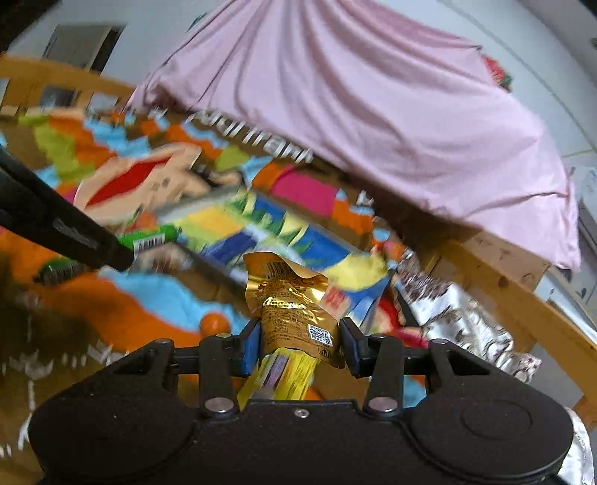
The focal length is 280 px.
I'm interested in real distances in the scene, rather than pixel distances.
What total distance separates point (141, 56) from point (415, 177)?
1405 millimetres

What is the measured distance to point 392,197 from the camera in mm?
895

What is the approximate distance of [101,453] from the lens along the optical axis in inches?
1.25

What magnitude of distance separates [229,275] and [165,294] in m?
0.087

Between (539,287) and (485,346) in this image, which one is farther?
(539,287)

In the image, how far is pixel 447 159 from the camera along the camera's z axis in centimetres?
63.4

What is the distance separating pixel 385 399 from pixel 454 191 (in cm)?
73.5

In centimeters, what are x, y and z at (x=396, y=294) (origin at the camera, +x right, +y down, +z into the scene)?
(16.7, 6.6, 47.2)

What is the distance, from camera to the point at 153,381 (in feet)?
0.199

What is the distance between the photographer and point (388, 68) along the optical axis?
2.237 feet

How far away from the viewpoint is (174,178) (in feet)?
1.602

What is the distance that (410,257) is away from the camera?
2.174ft

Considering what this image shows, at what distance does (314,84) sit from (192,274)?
73.0cm

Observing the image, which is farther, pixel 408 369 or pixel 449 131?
pixel 449 131

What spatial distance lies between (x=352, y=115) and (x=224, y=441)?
0.820 metres

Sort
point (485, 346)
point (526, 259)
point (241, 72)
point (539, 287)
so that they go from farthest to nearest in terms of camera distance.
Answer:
1. point (241, 72)
2. point (526, 259)
3. point (539, 287)
4. point (485, 346)

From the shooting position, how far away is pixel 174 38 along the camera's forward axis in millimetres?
932

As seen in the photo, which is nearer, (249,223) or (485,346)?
(485,346)

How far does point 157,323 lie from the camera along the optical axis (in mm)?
239

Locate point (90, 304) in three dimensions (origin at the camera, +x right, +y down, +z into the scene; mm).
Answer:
(-195, 43, 199)

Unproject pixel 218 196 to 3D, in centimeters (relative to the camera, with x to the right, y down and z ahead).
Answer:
(-16.6, -12.3, 53.2)

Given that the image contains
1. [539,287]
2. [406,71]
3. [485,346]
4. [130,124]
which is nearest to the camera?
[485,346]

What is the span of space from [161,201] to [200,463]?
48.0 cm
